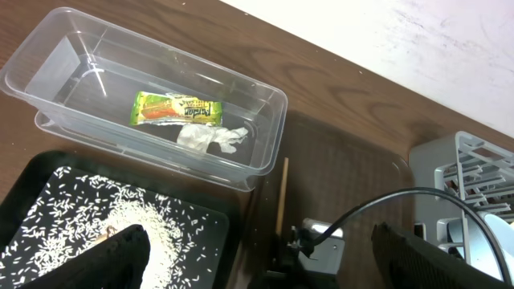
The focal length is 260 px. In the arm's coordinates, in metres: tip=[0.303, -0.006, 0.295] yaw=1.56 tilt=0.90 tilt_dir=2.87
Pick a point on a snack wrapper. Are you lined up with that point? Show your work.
Snack wrapper: at (172, 108)
Spot straight below the gripper: (189, 249)
Gap right in the picture ≈ -0.049 m
Gap up in the picture ≈ 0.203 m
Picture right, in the arm's axes = (cos(yaw), sin(yaw)) = (cos(1.56), sin(1.56)) = (0.011, 1.000)
Picture up, in the arm's axes = (-sin(yaw), cos(yaw)) = (-1.000, 0.011)
Move = gap right × picture right + gap up × picture up = -0.049 × (0.011, 1.000) + 0.203 × (-1.000, 0.011) = (-0.204, -0.047) m
New position = tip + move = (0.303, -0.006) + (-0.204, -0.047) = (0.099, -0.053) m
Distance to move = √((-0.204)² + (-0.047)²) = 0.209 m
Lined up (within 0.02 m)? 0.209 ≥ 0.02, so no
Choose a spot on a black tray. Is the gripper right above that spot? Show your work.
Black tray: at (50, 160)
Spot straight below the gripper: (189, 249)
Gap right in the picture ≈ -0.193 m
Gap up in the picture ≈ 0.107 m
Picture right, in the arm's axes = (cos(yaw), sin(yaw)) = (cos(1.56), sin(1.56)) = (0.011, 1.000)
Picture up, in the arm's axes = (-sin(yaw), cos(yaw)) = (-1.000, 0.011)
Move = gap right × picture right + gap up × picture up = -0.193 × (0.011, 1.000) + 0.107 × (-1.000, 0.011) = (-0.109, -0.192) m
New position = tip + move = (0.303, -0.006) + (-0.109, -0.192) = (0.194, -0.198) m
Distance to move = √((-0.109)² + (-0.192)²) = 0.221 m
Lined up (within 0.02 m)? 0.221 ≥ 0.02, so no
